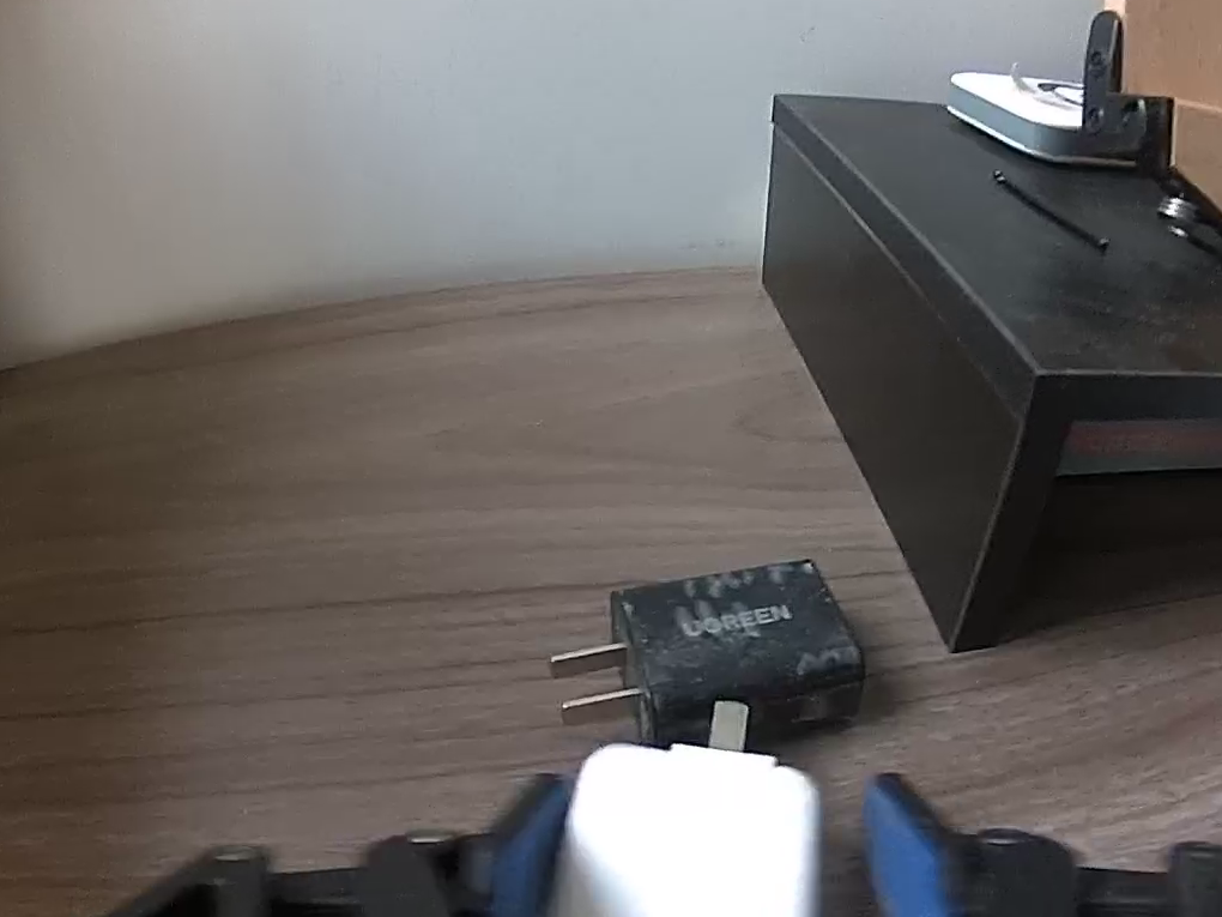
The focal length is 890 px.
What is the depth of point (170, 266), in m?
0.29
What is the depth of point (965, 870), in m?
0.10
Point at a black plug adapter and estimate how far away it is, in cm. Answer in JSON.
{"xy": [763, 639], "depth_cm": 17.5}
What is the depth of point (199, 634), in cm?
19.3
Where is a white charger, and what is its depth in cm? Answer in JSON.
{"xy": [683, 915], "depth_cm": 11.9}
